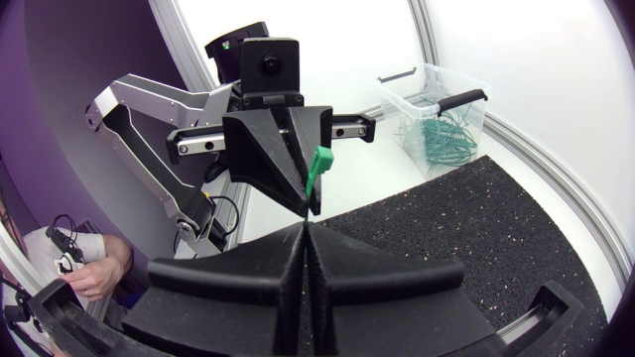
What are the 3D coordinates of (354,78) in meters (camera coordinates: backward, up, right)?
(-0.669, 0.282, 0.148)

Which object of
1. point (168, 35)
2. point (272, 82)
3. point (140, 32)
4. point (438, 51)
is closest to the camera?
point (272, 82)

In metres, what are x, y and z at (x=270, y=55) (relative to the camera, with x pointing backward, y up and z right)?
(-0.154, 0.085, -0.029)

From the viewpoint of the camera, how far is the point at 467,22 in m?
0.38

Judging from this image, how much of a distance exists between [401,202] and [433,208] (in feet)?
0.21

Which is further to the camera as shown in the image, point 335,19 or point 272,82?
point 335,19

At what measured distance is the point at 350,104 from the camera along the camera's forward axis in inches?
28.13

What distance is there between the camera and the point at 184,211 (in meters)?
0.35

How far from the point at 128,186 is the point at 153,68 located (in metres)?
0.77

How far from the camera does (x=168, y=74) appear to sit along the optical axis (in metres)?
1.24

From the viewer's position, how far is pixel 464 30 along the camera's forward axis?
15.95 inches

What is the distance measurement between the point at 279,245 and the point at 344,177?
0.48m

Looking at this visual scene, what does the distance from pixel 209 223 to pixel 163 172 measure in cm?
13.8

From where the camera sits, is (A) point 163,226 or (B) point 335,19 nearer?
(B) point 335,19

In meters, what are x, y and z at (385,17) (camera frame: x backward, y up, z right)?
(-0.561, 0.469, 0.241)

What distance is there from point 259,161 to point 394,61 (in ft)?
2.22

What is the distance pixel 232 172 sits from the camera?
0.493ft

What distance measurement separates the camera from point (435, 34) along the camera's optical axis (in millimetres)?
550

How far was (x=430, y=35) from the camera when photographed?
0.56 metres

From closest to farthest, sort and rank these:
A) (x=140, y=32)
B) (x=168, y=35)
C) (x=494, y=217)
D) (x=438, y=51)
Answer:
(x=494, y=217) < (x=168, y=35) < (x=438, y=51) < (x=140, y=32)

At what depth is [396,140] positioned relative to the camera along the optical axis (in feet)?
1.87

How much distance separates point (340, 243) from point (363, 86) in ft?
2.29

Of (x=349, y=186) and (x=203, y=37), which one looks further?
(x=203, y=37)
